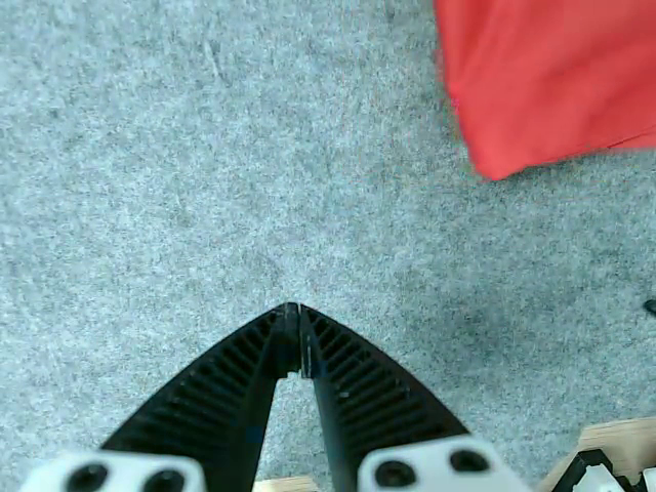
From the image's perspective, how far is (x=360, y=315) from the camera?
0.813 feet

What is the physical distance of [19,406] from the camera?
0.868 ft

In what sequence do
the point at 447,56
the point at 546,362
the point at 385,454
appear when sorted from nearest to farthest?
1. the point at 385,454
2. the point at 447,56
3. the point at 546,362

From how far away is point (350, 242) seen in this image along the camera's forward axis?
234 mm

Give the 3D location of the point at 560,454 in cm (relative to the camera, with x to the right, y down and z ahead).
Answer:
(14.3, 12.5, 27.3)

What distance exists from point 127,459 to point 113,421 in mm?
224

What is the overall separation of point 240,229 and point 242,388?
14.2 cm

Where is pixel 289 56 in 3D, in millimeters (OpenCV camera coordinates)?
(-11, -81, 206)

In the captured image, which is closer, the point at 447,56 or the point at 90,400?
the point at 447,56

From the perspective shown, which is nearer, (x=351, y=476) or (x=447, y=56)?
(x=351, y=476)

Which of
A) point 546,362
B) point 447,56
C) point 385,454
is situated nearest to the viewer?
point 385,454

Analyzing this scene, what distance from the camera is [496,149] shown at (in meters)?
0.210

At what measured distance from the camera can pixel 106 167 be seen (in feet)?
0.723

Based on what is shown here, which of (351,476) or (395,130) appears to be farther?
(395,130)

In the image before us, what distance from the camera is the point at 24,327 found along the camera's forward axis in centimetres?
24.8

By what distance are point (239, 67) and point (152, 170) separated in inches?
2.49

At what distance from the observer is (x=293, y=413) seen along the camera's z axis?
10.54 inches

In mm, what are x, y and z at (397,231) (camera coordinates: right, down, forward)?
(41, -5, 232)

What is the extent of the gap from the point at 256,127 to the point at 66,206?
0.331 feet

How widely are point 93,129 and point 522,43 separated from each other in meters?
0.193

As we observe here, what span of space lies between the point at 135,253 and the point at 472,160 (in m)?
0.170

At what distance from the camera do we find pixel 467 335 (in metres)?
0.251

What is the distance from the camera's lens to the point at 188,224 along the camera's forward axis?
23.0 cm
